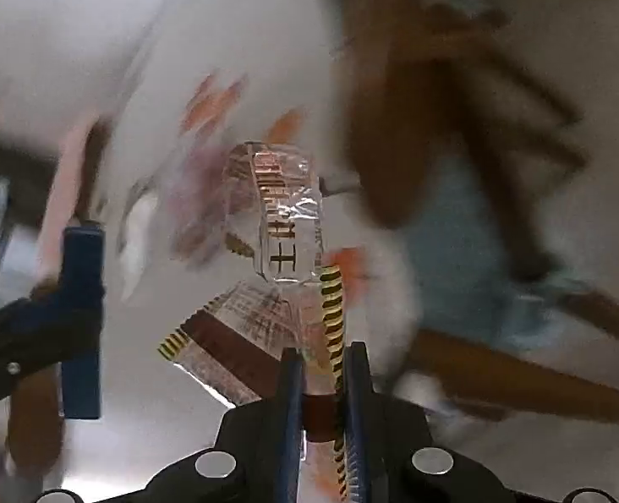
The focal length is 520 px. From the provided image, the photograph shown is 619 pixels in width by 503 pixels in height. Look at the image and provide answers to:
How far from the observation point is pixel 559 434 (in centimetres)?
87.5

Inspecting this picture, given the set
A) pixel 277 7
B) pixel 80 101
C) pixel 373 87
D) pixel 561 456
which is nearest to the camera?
pixel 373 87

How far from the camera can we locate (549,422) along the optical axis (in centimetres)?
90.0

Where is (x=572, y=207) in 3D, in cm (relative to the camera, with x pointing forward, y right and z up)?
(98.4, 54.9, 8.9)

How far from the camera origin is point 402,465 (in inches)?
3.66

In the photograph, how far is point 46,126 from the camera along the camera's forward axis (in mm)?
1577

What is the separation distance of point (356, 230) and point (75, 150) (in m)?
1.143

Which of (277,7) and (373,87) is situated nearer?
(373,87)

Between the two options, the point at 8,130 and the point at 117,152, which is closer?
the point at 117,152

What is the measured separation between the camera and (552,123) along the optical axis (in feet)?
3.539

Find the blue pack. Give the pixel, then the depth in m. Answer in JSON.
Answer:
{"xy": [81, 276], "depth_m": 0.226}

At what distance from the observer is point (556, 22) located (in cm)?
111.4

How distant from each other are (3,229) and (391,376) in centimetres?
161.3

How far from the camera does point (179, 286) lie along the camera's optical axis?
0.562 metres

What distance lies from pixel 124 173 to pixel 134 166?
55 millimetres

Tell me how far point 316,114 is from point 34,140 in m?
1.562

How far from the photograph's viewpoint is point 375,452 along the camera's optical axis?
0.316 ft

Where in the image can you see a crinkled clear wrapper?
(274, 242)

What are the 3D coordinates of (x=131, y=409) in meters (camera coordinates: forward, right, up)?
(0.580, -0.215, -0.191)
